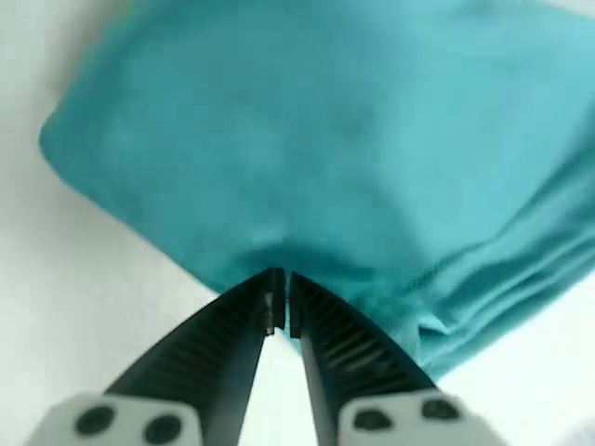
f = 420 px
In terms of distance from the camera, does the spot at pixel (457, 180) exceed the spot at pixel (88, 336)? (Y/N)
N

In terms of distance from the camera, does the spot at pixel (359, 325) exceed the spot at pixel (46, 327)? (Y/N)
N

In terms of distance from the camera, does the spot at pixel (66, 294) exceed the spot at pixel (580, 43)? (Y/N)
Y

